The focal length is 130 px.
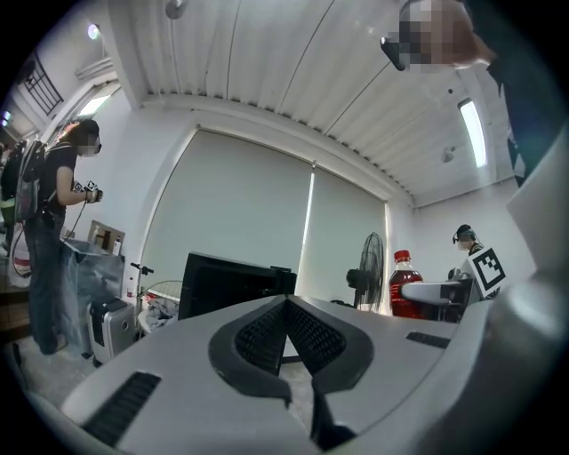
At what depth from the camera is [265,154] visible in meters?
1.700

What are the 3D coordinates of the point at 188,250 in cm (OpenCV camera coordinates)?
(-99.9, 22.6, 121.6)

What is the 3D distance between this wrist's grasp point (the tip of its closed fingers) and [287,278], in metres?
0.447

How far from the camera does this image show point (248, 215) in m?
1.488

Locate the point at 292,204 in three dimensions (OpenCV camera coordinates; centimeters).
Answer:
(10.0, -30.2, 169.7)

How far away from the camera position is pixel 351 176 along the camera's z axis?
2038mm

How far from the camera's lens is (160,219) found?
1151 millimetres

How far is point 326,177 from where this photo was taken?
6.515 ft

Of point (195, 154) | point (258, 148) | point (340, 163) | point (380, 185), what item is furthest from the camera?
point (380, 185)

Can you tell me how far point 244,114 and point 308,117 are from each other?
0.861 m

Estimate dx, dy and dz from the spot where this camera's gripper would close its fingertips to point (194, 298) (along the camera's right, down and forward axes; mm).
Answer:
(-303, 173, 249)

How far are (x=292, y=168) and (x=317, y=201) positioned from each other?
0.585 metres

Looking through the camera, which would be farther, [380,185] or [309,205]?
[380,185]

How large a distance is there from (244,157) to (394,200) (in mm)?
2995

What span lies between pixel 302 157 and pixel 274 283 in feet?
6.148

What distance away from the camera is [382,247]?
215.4 cm

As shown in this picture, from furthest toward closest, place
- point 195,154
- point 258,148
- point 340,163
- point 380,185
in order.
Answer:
point 380,185
point 340,163
point 258,148
point 195,154

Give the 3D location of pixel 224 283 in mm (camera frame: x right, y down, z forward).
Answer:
(-218, 200, 440)

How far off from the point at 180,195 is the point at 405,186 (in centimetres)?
401.8

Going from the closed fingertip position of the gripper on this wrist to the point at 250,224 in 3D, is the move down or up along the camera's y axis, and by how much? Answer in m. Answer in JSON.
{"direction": "up", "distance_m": 0.099}

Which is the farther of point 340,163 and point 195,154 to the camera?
point 340,163

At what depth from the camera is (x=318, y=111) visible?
1.407 metres

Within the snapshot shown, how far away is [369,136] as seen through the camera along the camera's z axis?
1561mm

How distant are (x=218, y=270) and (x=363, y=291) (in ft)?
3.686

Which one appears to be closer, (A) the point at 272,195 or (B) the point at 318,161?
(A) the point at 272,195

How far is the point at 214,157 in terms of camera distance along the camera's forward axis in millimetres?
1462

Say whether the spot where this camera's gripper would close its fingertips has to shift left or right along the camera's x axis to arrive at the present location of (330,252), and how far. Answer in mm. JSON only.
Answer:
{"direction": "right", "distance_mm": 606}
